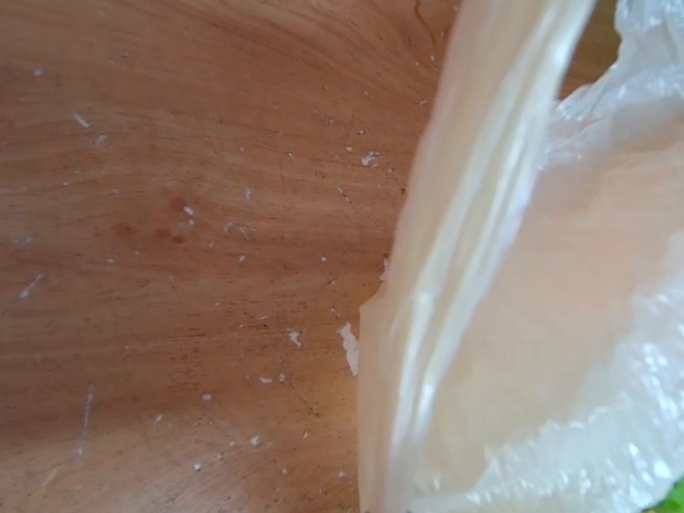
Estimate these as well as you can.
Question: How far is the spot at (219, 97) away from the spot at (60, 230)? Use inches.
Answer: 2.7

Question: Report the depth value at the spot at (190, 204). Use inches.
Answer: 6.8

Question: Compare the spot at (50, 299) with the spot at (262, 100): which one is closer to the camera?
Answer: spot at (50, 299)

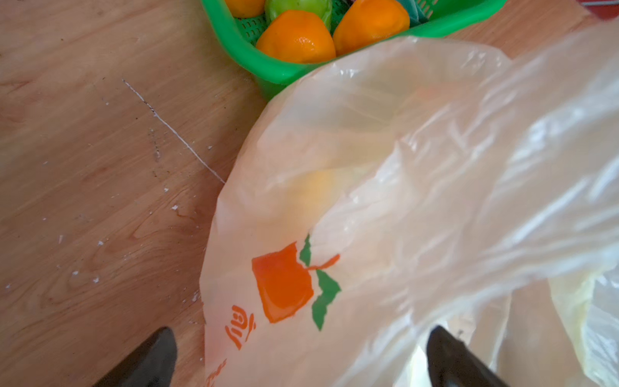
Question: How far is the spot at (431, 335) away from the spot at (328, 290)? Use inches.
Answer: 1.5

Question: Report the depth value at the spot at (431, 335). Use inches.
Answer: 3.7

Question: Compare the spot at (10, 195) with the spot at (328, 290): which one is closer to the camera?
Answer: spot at (328, 290)

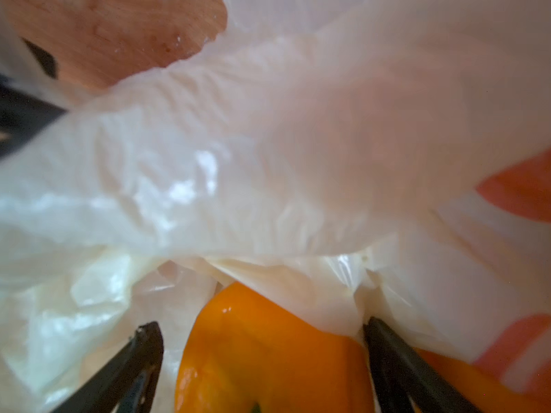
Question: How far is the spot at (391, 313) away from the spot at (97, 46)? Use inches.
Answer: 10.0

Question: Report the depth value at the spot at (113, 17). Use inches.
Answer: 6.7

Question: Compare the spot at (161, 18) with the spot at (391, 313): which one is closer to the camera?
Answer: spot at (391, 313)

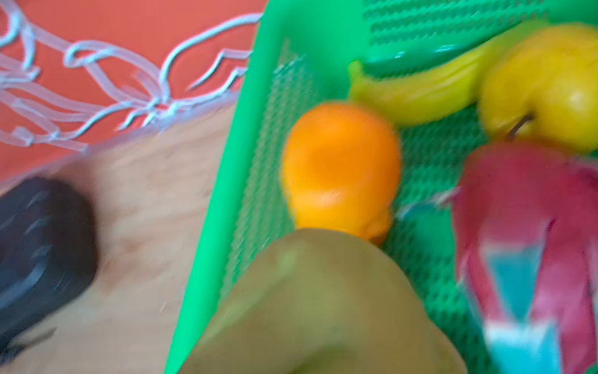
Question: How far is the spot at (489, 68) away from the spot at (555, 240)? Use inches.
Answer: 4.8

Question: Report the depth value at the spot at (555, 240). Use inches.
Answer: 6.9

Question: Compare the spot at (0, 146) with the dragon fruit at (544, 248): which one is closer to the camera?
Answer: dragon fruit at (544, 248)

